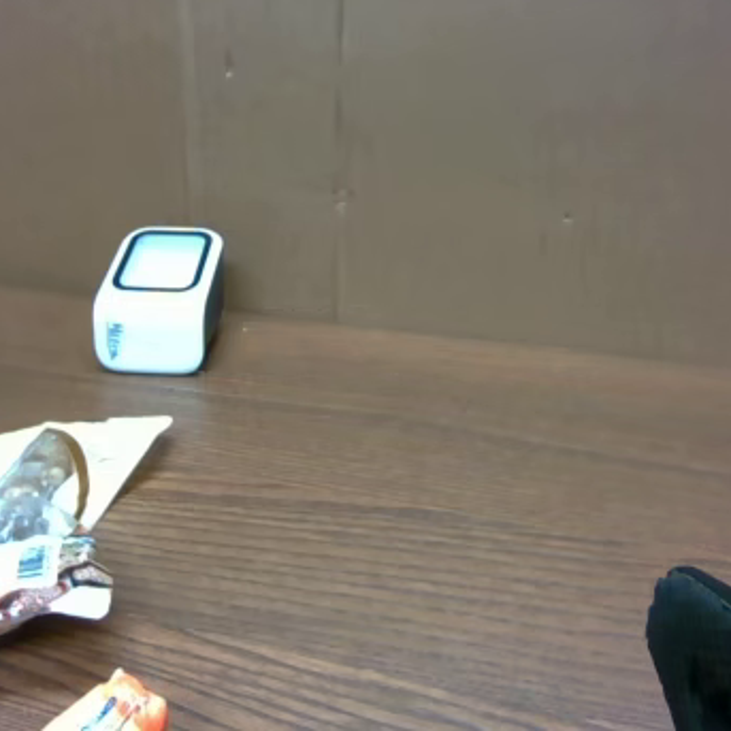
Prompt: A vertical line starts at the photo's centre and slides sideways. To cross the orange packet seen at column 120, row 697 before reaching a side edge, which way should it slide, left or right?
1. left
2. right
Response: 1. left

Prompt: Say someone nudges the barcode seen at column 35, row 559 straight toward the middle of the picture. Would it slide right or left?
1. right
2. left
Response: 1. right

